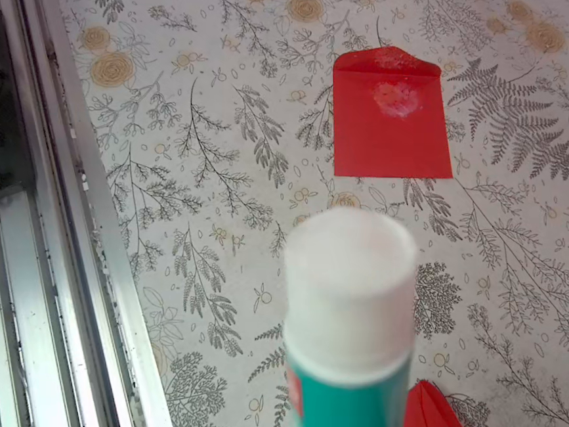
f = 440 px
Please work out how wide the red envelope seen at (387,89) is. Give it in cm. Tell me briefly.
10.4 centimetres wide.
